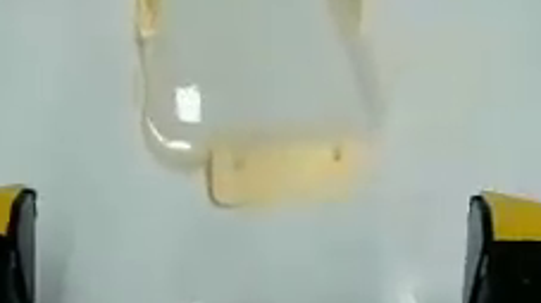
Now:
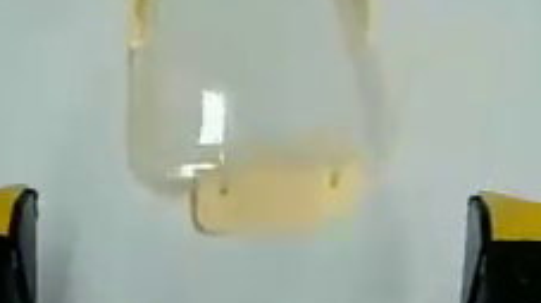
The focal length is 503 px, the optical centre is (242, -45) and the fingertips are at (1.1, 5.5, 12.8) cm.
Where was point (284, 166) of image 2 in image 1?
[290, 143]
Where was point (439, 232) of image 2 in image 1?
[438, 202]
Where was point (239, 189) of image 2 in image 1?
[251, 164]
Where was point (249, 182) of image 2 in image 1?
[259, 157]
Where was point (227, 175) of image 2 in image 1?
[239, 151]
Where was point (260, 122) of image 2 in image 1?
[262, 108]
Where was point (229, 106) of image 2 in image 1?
[208, 99]
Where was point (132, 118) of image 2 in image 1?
[146, 101]
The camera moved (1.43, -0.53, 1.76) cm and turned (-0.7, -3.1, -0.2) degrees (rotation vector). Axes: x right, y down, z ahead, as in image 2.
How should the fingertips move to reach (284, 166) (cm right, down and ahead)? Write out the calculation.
Match in image 1: (290, 143)
Lens distortion: large, but it mostly cancels out here
Corrected for the turn = (290, 143) rotated by (0.7, 3.1, 0.2) degrees = (317, 137)
Shift in x = 317 - 284 = 33 px
Pixels from centre = 317 - 242 = 75 px
Depth = (focal length · move right - pixels from centre · move ahead) / shift = (503 · 1.43 - 75 · 1.76) / 33 = (719.29 - 132) / 33 = 587.29 / 33 = 17.8 cm
Right of the camera ≈ 1.6 cm
Down from the camera ≈ 8.0 cm
From the fingertips = (right, down, depth) - fingertips = (1.6, 8.0, 17.8) - (1.1, 5.5, 12.8) = (0.5, 2.5, 5.0) cm
Between the fingers? no
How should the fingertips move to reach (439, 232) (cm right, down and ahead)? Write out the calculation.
Match in image 1: (438, 202)
Lens distortion: too large to triangulate
Depth by eye ≈ 17.0 cm
Right of the camera ≈ 8.0 cm
Down from the camera ≈ 11.2 cm
From the fingertips = (right, down, depth) - fingertips = (8.0, 11.2, 17.0) - (1.1, 5.5, 12.8) = (6.9, 5.7, 4.2) cm
Between the fingers? no
